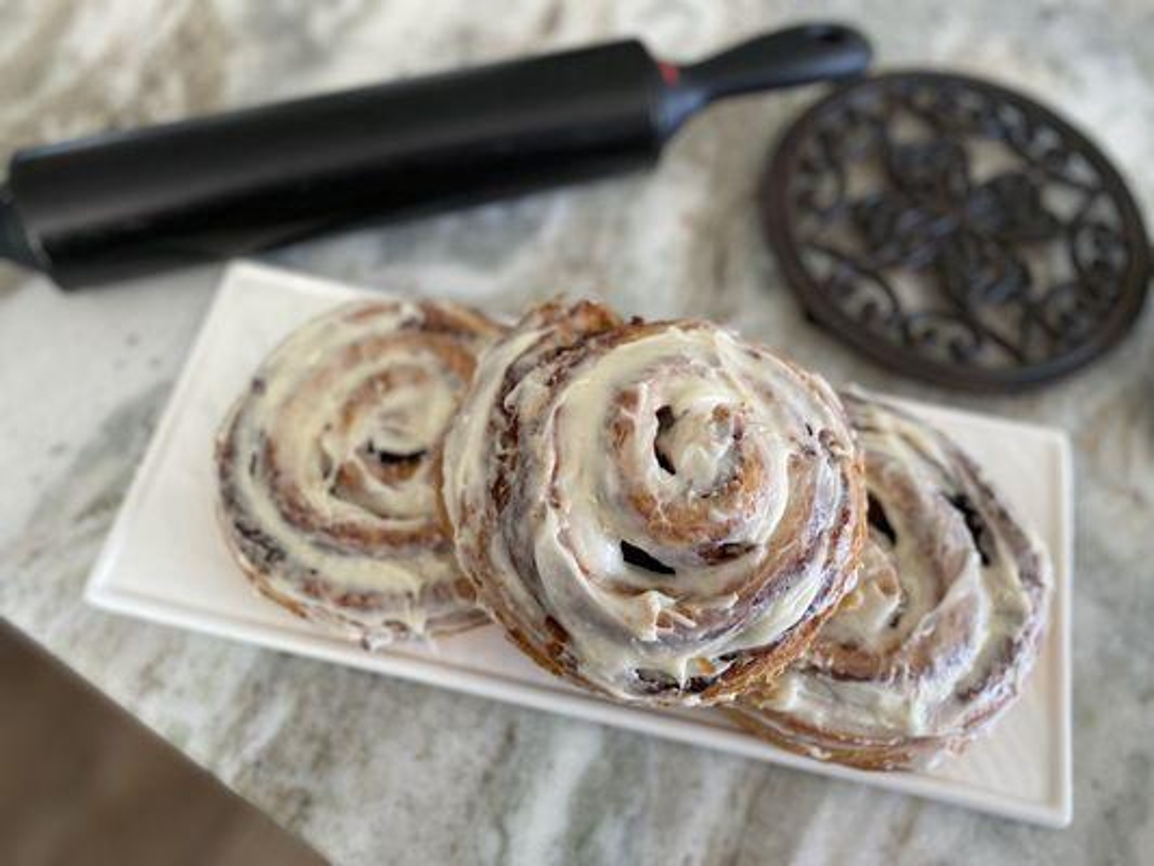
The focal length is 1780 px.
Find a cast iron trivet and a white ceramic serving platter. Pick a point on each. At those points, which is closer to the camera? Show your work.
Cast iron trivet: pixel (958, 232), depth ≈ 78.1 cm
White ceramic serving platter: pixel (477, 663), depth ≈ 64.4 cm
Comparison: 64.4 < 78.1
Answer: white ceramic serving platter
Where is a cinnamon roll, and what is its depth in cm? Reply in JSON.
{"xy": [652, 501], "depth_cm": 55.3}
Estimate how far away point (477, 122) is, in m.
0.73
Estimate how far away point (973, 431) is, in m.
0.70
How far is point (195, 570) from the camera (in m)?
0.66
